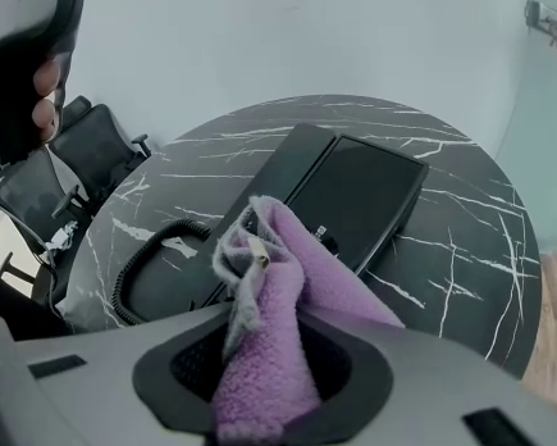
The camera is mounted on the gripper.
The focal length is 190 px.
Between the purple fleece cloth @ (278, 319) and the black desk phone @ (343, 191), the more distant from the lens is the black desk phone.
The depth of the spot at pixel (161, 140) is 42.0 inches.
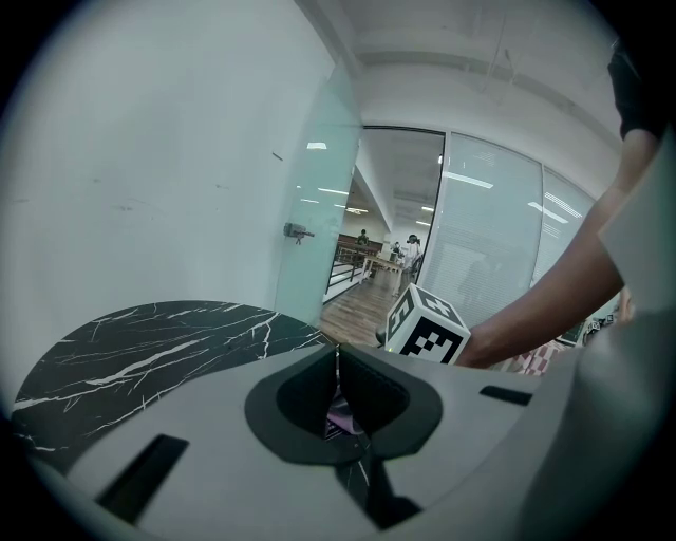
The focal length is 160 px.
Between the spot at pixel (267, 250) and the spot at pixel (435, 255), the more distant from the lens is the spot at pixel (435, 255).
The depth of the spot at pixel (342, 164) is 52.2 inches.
